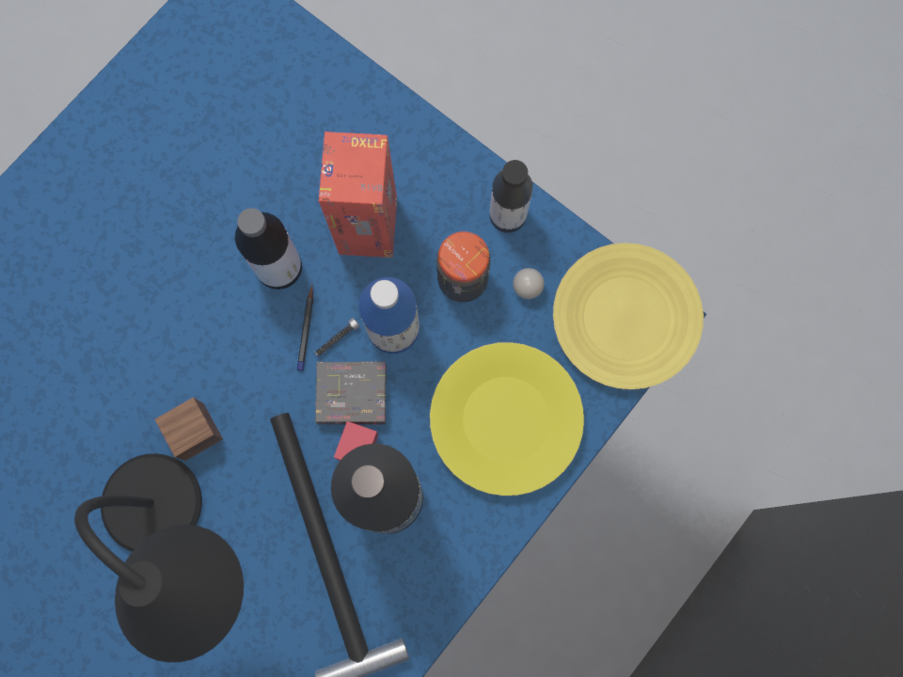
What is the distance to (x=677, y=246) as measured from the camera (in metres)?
2.176

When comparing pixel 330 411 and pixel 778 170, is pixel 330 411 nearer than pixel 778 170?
Yes

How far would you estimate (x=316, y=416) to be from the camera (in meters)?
1.254

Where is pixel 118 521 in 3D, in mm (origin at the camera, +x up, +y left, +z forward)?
(-223, 405, 1235)

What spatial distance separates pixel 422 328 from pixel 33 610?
588 millimetres

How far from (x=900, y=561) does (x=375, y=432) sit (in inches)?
25.60

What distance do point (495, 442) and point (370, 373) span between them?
179 millimetres

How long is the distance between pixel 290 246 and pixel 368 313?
14.2 cm

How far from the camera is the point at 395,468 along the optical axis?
100.5 cm

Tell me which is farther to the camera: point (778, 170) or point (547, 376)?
point (778, 170)

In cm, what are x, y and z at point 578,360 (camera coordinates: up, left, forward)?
(-2.8, -15.9, 127.5)

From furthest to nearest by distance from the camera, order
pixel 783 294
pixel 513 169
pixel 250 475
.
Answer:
pixel 783 294
pixel 250 475
pixel 513 169

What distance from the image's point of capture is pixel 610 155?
87.35 inches

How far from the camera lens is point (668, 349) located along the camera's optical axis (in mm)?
1288

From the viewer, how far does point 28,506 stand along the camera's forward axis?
49.46 inches

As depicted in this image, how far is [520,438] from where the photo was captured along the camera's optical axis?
1.269 meters

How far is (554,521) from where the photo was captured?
81.01 inches
